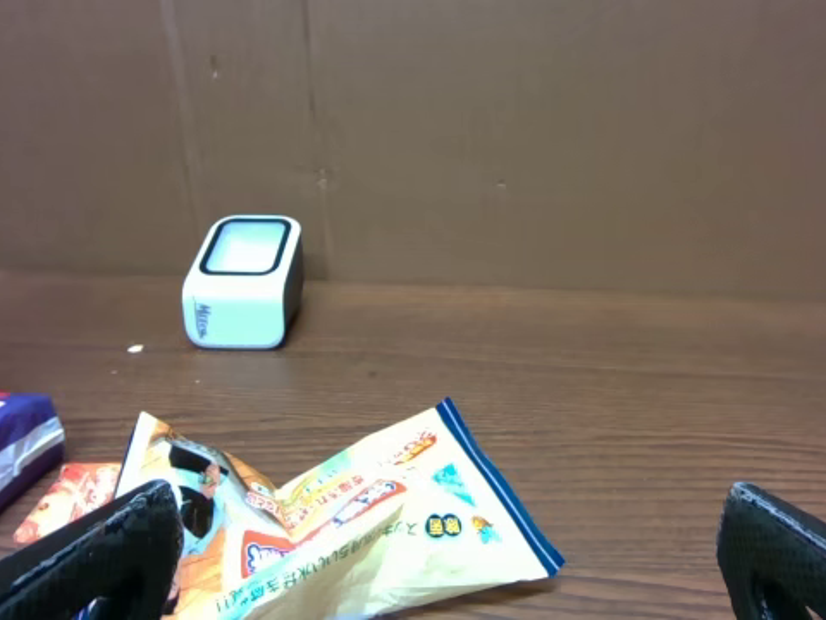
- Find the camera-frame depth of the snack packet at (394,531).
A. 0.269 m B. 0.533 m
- A
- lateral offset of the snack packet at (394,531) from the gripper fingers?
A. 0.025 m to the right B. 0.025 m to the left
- B
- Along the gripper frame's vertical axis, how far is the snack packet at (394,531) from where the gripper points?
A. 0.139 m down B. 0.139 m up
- A
